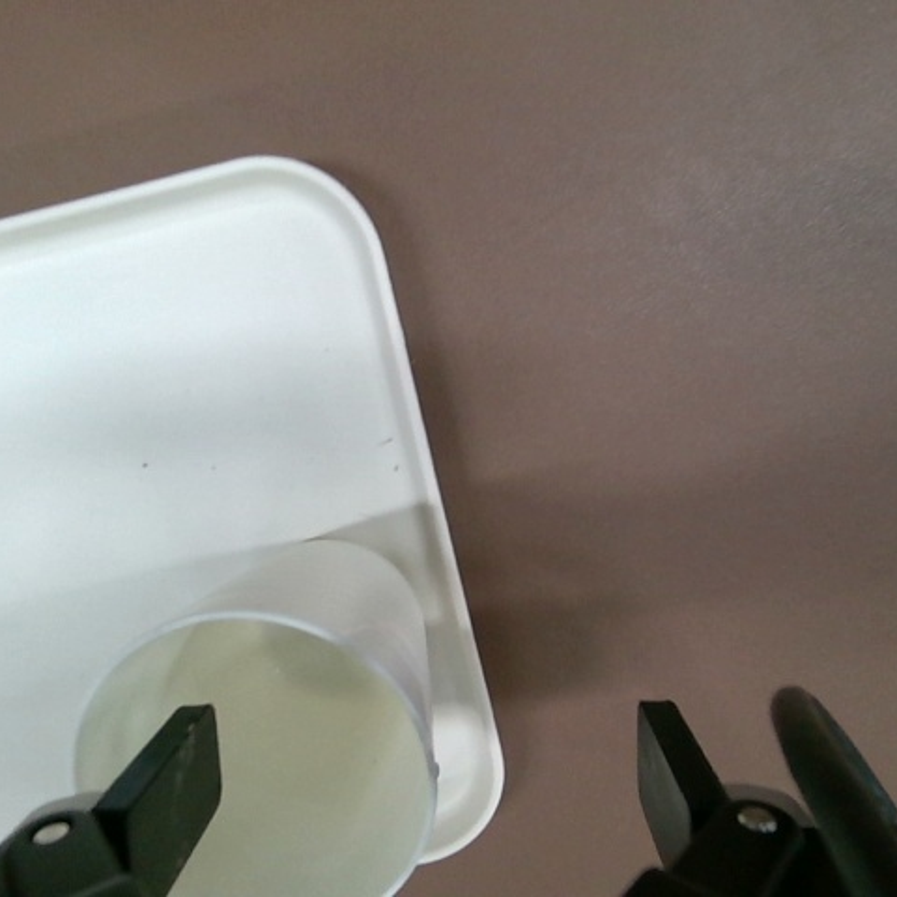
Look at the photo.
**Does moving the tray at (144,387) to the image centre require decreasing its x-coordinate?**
No

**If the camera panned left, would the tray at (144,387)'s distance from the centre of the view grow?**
No

